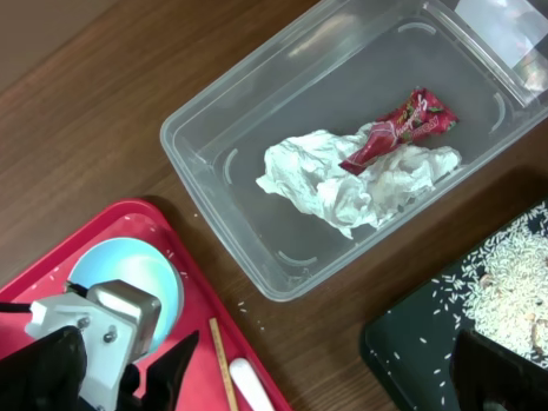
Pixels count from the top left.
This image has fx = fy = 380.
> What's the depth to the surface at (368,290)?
The z-distance from the camera to the surface at (368,290) is 0.376 m.
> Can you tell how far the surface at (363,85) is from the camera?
The estimated depth of the surface at (363,85) from the camera is 0.409 m.
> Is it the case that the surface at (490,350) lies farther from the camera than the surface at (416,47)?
No.
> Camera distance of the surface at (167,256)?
Along the camera's viewing axis, the surface at (167,256) is 0.410 m out.
